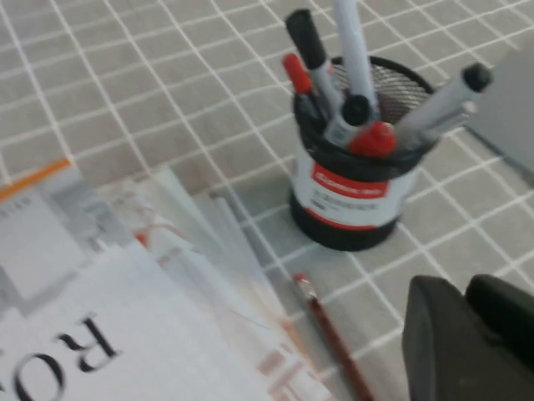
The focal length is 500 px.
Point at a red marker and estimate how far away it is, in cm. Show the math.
Location: (377, 142)
Endpoints: (354, 139), (395, 139)
Apparent size = 395 - 354 = 41 px
True size: about 2.1 cm
Distance from the camera = focal length * true size / apparent size = 500 * 2.1 / 41 = 25.6 cm
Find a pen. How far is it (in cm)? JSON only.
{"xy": [303, 32], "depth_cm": 27.6}
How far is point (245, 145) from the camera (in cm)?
41.0
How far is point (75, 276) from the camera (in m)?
0.278
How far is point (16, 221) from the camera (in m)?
0.298
